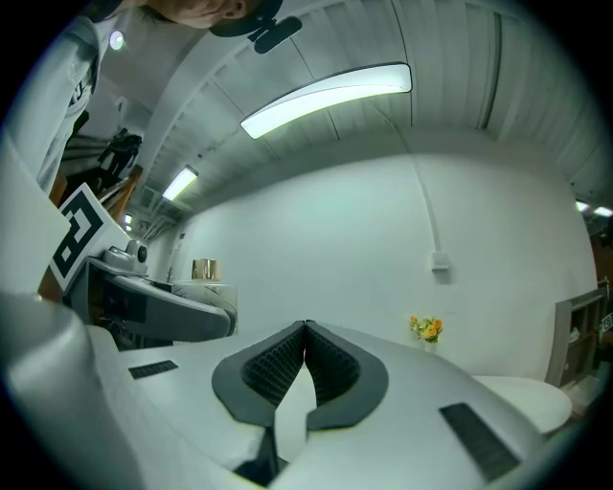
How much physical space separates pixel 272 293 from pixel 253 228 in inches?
25.65

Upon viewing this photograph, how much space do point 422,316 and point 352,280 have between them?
0.416m

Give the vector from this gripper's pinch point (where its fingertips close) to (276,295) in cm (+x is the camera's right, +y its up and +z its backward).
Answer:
(-21.1, -29.4, -86.2)

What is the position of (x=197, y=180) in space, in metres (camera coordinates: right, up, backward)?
(-1.752, 1.044, -1.872)

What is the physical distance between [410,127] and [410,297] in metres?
1.439

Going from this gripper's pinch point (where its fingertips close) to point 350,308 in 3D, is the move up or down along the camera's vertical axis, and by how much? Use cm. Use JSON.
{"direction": "down", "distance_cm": 29.4}

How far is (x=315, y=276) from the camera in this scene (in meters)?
0.893

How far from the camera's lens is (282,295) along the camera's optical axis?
95.2 cm

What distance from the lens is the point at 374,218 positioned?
850mm

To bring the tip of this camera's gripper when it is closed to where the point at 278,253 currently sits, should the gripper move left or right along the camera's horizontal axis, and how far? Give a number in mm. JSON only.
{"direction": "left", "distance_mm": 215}

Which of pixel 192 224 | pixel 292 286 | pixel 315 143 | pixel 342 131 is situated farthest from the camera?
pixel 192 224

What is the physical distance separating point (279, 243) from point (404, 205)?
36.04 inches

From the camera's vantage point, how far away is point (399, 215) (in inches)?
30.85

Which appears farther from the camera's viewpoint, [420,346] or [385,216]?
[385,216]

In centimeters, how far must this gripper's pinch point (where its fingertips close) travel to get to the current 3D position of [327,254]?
81.5

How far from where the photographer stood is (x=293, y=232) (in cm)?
108.3

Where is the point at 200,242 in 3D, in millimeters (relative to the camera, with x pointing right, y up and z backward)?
(-1488, 42, -1751)

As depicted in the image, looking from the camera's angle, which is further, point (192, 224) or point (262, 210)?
point (192, 224)

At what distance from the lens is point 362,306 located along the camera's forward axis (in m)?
0.718

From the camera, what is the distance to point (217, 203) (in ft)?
6.182

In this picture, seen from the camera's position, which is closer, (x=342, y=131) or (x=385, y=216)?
(x=385, y=216)

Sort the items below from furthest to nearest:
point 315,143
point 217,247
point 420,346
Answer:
1. point 217,247
2. point 315,143
3. point 420,346

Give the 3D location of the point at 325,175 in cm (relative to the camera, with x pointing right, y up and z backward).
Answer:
(14.8, 59.0, -114.4)

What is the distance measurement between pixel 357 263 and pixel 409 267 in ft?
0.938

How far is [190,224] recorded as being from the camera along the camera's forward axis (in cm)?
221.5

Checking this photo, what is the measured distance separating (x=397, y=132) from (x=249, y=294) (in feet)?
6.222

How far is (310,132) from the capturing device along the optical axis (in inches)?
47.12
